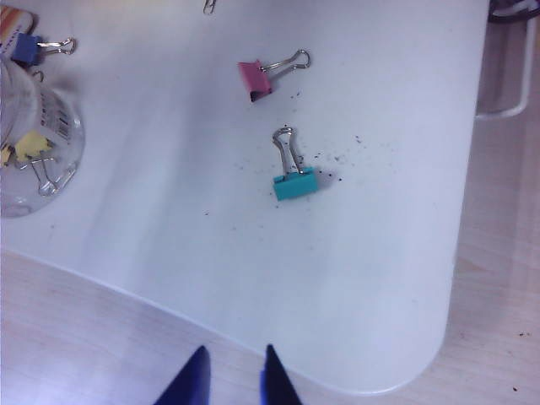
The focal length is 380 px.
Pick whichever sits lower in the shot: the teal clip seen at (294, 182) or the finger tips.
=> The finger tips are lower in the shot.
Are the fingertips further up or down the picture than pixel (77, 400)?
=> In the picture, the fingertips appear further up.
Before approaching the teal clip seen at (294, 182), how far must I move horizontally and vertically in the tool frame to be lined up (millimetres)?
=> You'd move 18 millimetres to the right and 28 millimetres down.
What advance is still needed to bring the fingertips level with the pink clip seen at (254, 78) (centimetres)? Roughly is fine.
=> 20 centimetres.
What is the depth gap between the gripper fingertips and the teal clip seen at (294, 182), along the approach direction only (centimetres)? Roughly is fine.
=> 14 centimetres forward.
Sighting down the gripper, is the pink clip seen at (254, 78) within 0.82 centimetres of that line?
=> No.
